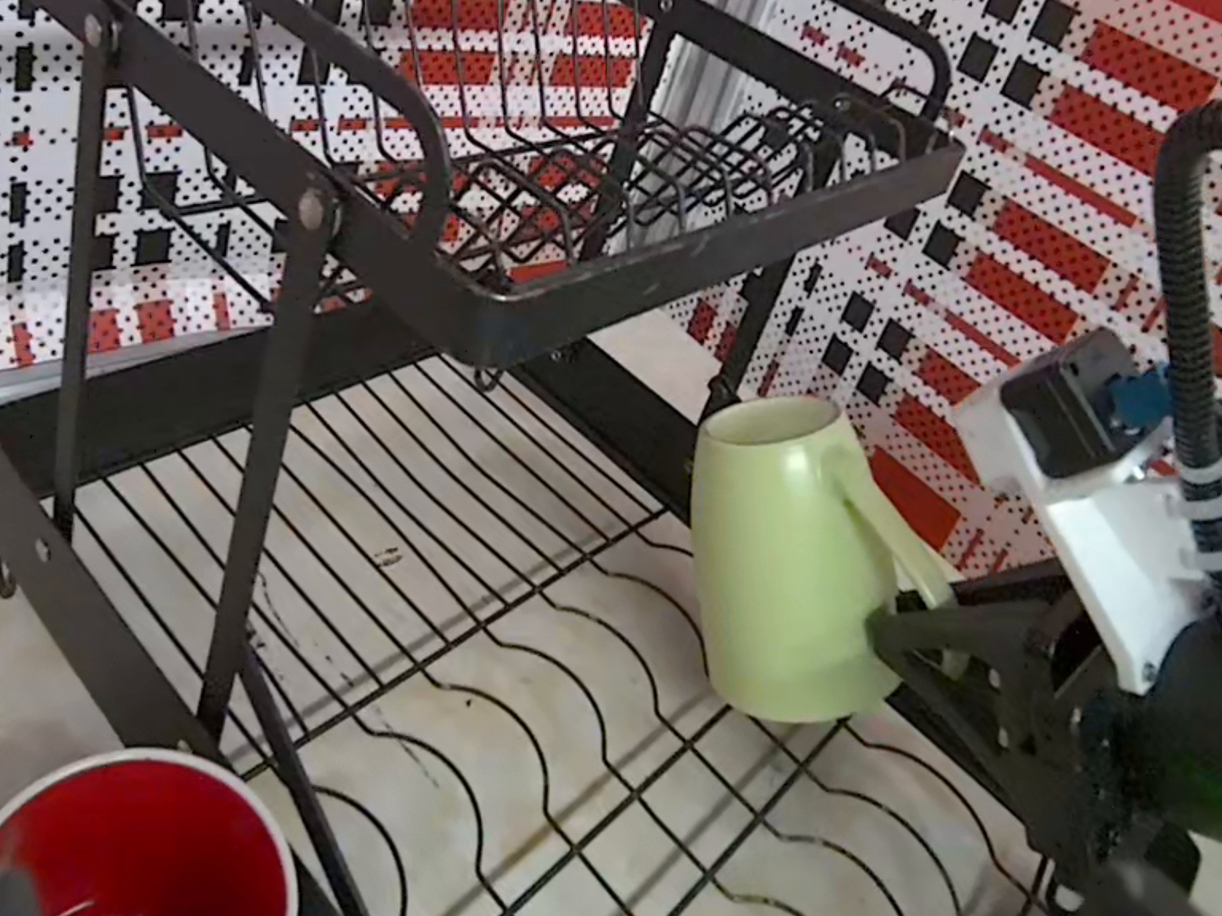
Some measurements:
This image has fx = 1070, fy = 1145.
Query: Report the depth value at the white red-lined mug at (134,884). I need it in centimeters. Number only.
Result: 31.8
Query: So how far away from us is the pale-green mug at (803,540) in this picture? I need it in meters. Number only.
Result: 0.415
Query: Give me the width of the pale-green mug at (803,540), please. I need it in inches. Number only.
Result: 3.5
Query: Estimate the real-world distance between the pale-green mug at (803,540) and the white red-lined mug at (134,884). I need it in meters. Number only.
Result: 0.254
